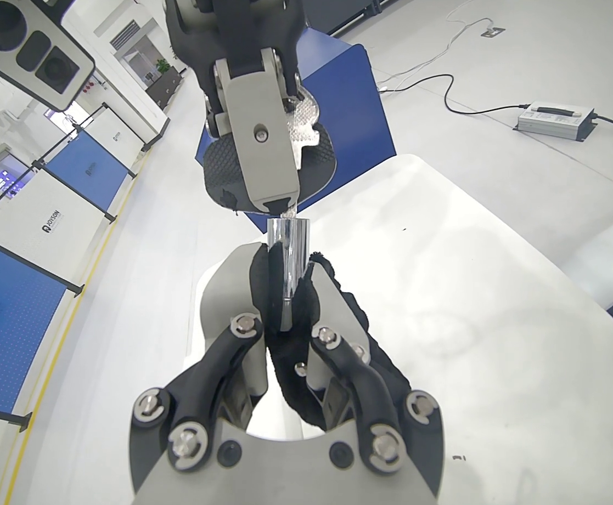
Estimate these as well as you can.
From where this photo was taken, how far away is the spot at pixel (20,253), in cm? 240.0 cm
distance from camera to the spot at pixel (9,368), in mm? 1877 mm
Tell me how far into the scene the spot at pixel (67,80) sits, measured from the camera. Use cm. 12.2 cm
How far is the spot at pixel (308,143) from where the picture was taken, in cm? 12.1 cm
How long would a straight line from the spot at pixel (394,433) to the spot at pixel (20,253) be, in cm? 381.6 cm
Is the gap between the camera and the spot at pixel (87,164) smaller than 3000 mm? No
